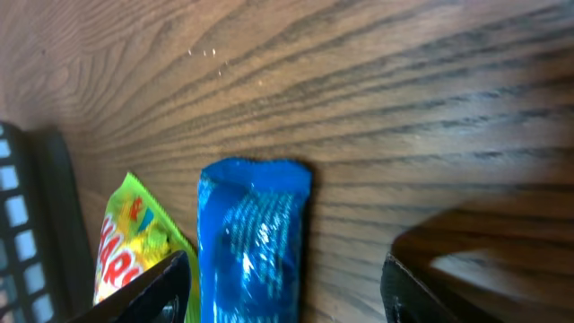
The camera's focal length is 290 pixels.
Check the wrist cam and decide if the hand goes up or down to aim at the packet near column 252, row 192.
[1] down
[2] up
[2]
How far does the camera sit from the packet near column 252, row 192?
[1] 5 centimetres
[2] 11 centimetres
[2]
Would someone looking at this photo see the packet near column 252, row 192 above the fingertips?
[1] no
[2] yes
[2]
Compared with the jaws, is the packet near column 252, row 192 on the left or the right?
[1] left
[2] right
[1]
